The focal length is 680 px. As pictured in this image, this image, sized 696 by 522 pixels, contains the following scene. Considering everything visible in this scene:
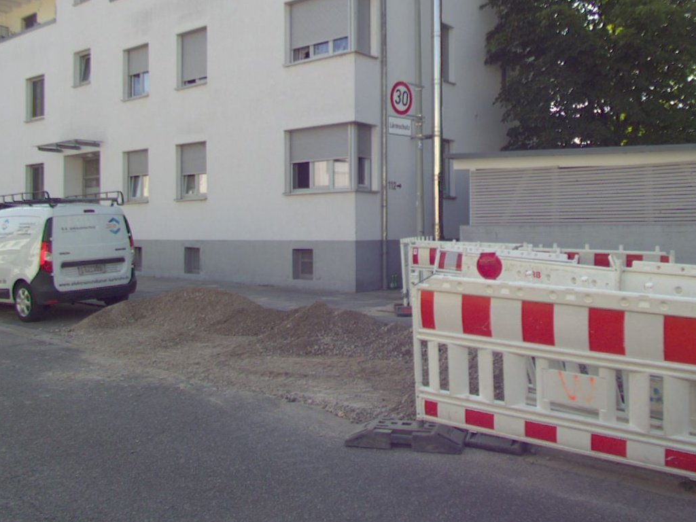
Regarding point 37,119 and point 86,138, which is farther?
point 37,119

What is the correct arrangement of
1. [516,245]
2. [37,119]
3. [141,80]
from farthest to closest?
[37,119], [141,80], [516,245]

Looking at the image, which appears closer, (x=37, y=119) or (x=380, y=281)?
(x=380, y=281)

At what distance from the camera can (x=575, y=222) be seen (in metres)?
10.8

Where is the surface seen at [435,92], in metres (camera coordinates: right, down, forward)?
(1.89, -3.53, 14.37)

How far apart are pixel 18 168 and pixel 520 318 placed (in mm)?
19180

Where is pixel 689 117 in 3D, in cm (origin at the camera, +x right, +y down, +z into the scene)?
(756, -308, 1459)

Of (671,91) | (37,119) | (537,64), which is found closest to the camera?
(671,91)

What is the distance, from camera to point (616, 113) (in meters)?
15.4

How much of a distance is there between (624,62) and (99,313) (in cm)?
1119

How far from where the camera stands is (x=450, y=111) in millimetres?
16166

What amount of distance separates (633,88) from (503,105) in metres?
3.66

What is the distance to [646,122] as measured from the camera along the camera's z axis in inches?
602

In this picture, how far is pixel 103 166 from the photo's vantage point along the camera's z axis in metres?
19.1

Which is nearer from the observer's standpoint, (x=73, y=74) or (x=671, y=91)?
(x=671, y=91)

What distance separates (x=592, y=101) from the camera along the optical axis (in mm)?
16268

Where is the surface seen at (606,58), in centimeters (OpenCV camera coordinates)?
(562, -428, 1427)

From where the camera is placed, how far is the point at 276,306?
11483 mm

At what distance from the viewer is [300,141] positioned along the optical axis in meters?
14.5

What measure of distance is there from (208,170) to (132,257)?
5191mm

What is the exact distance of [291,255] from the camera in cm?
1457

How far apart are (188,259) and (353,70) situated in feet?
21.6

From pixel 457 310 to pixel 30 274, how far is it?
635 cm
